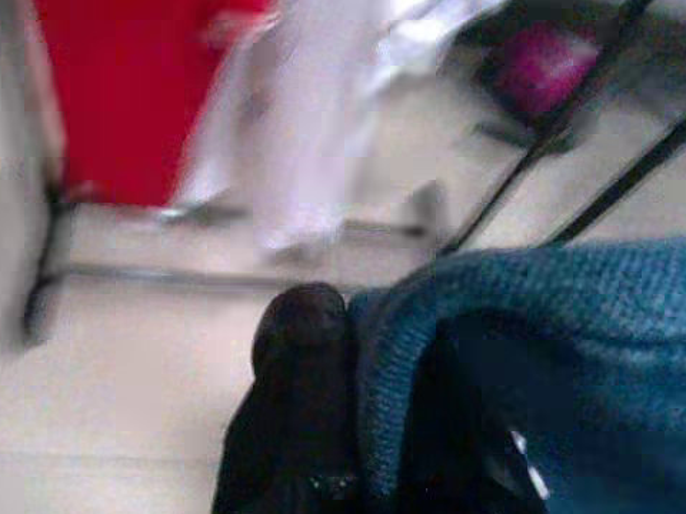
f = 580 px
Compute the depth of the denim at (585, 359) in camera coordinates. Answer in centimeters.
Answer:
7.0 cm
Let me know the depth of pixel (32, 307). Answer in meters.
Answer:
0.771 m
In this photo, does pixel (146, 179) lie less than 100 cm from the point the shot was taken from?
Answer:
Yes
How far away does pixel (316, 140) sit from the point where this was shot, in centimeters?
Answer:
62.2 cm
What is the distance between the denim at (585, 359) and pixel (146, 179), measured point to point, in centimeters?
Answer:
71.8 cm
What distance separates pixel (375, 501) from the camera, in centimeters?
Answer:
6.1 cm
